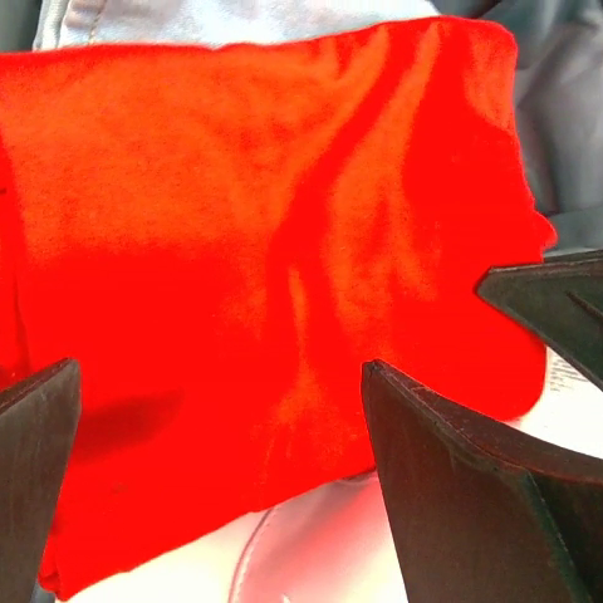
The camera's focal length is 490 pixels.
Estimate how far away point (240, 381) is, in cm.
19.8
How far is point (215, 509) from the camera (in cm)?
19.5
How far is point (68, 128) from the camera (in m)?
0.167
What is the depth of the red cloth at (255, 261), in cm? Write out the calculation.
Physical size ≈ 18.5 cm
Endpoints: (214, 51), (300, 492)
Size in the image = √((300 - 214)² + (492 - 51)²) = 449 px
Depth = focal length · physical size / size in the image = 490 · 18.5 / 449 = 20.2 cm
